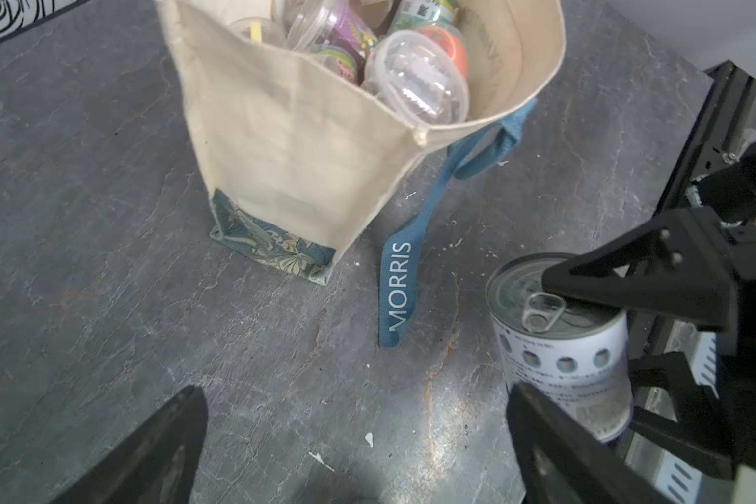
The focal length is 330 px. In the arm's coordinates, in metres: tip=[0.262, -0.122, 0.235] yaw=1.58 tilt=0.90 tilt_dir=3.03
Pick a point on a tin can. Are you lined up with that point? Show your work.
Tin can: at (551, 363)
Where the gripper would land if it went straight down: (319, 378)
Error right in the picture ≈ 0.118 m
Error up in the picture ≈ 0.009 m
Picture right, in the arm's axes = (cos(yaw), sin(yaw)) = (cos(1.58), sin(1.58)) = (-0.009, 1.000)
Picture up, in the arm's axes = (-sin(yaw), cos(yaw)) = (-1.000, -0.009)
Move = error right × picture right + error up × picture up = 0.118 × (-0.009, 1.000) + 0.009 × (-1.000, -0.009) = (-0.010, 0.118) m
Target = tip + move = (0.262, -0.122) + (-0.010, 0.118) = (0.252, -0.004) m
Length of the move = √((-0.010)² + 0.118²) = 0.118 m
Lined up (within 0.02 m)? 0.118 ≥ 0.02, so no
